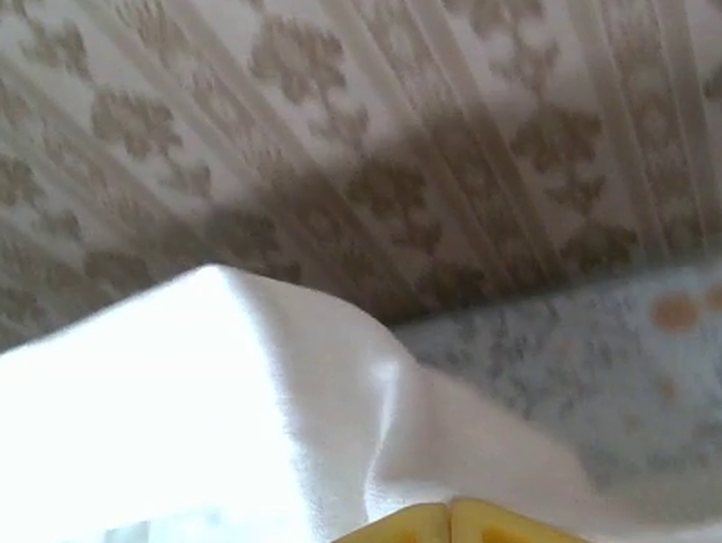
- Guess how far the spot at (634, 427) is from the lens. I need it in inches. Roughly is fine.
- Around 21 in.
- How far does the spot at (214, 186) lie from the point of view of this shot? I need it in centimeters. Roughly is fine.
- Around 59 cm.
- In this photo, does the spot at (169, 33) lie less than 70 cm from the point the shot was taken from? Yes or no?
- Yes.
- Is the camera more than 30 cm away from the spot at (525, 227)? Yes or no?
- Yes.
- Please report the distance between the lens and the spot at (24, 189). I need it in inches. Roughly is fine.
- Around 24 in.
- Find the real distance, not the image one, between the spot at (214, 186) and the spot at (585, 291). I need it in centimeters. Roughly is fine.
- Around 33 cm.
